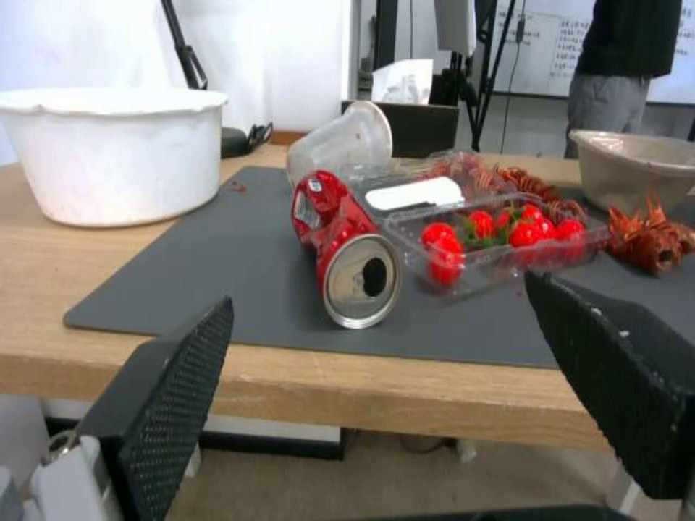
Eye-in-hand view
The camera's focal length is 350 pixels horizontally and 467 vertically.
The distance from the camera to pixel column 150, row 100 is 50 cm.
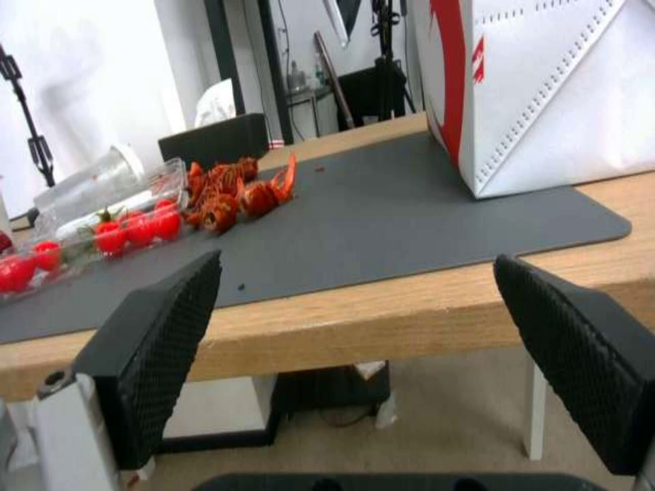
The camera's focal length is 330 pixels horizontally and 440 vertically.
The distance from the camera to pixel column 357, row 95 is 274 cm.
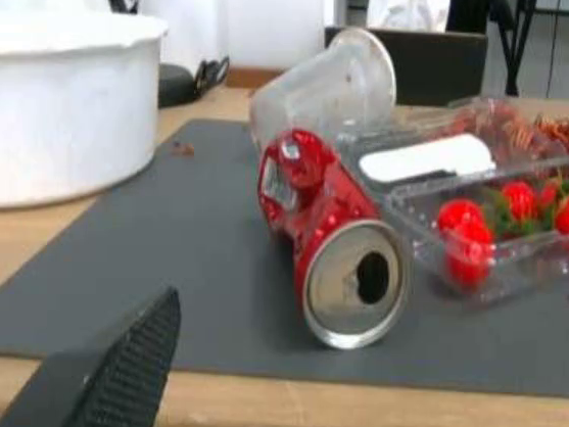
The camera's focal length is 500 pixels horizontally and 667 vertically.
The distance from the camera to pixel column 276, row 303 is 28 cm.
